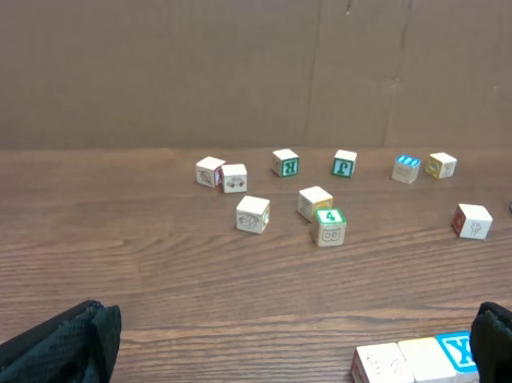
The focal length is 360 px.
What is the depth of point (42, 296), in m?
0.31
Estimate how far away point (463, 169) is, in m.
0.59
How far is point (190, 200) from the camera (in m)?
0.46
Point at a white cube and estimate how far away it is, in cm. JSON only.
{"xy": [473, 219], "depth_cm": 40.6}
